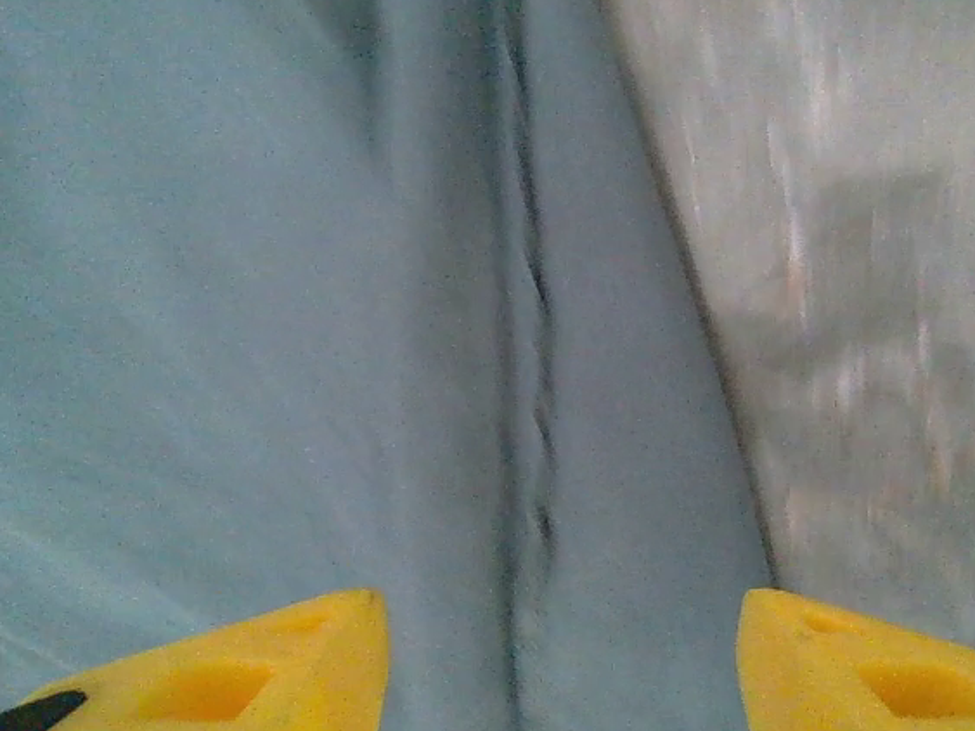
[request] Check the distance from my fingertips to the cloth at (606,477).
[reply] 7.2 centimeters.
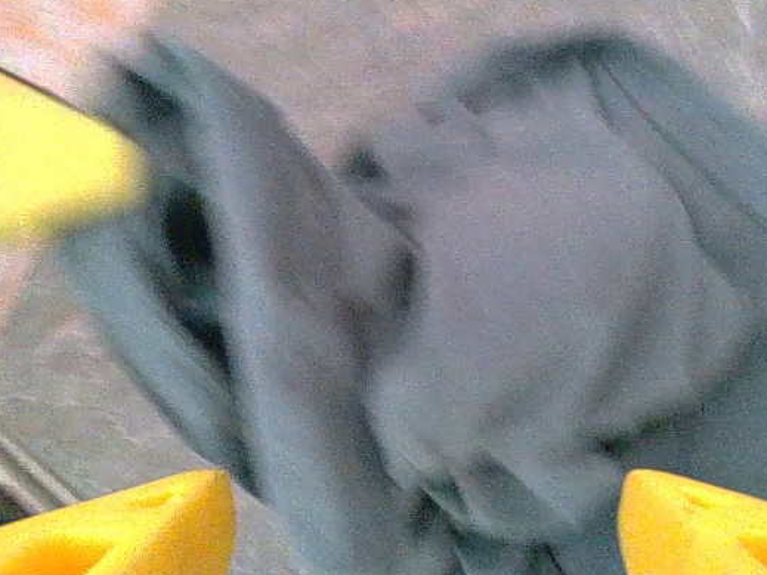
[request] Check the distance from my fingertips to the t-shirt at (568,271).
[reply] 10.6 centimeters.
